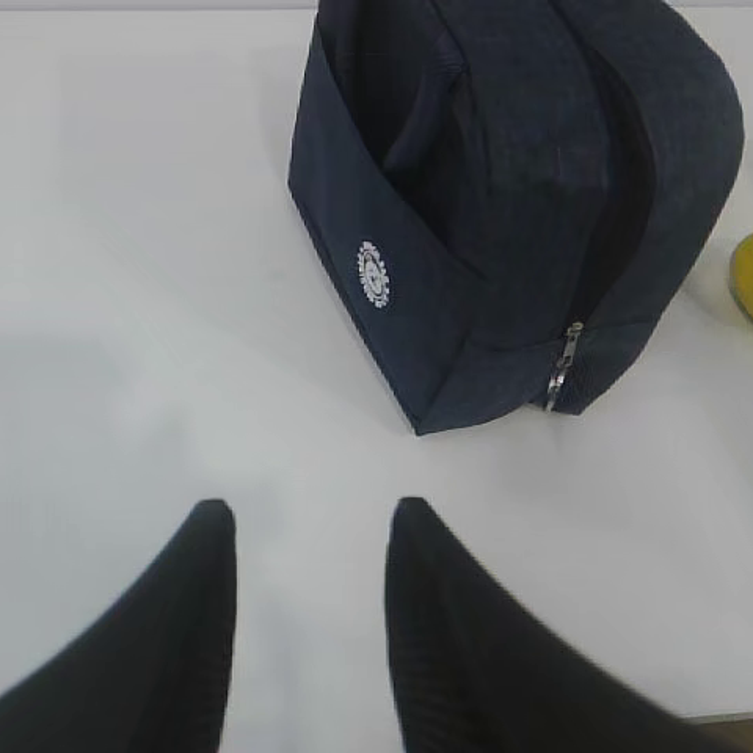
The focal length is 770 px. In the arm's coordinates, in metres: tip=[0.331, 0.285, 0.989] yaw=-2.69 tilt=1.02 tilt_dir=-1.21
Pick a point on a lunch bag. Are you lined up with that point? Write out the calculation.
Lunch bag: at (501, 206)
Where the gripper would land if it went straight down: below the image
Gap right in the image ≈ 0.072 m
Gap up in the image ≈ 0.154 m
Image right, in the arm's axes = (cos(yaw), sin(yaw)) = (cos(-2.69), sin(-2.69)) = (-0.900, -0.436)
Image up, in the arm's axes = (-sin(yaw), cos(yaw)) = (0.436, -0.900)
Move = gap right × image right + gap up × image up = 0.072 × (-0.900, -0.436) + 0.154 × (0.436, -0.900) = (0.002, -0.170) m
Goal = tip + move = (0.331, 0.285) + (0.002, -0.170) = (0.333, 0.115) m
Distance to move = √(0.002² + (-0.170)²) = 0.170 m
Lined up (within 0.02 m)? 0.170 ≥ 0.02, so no
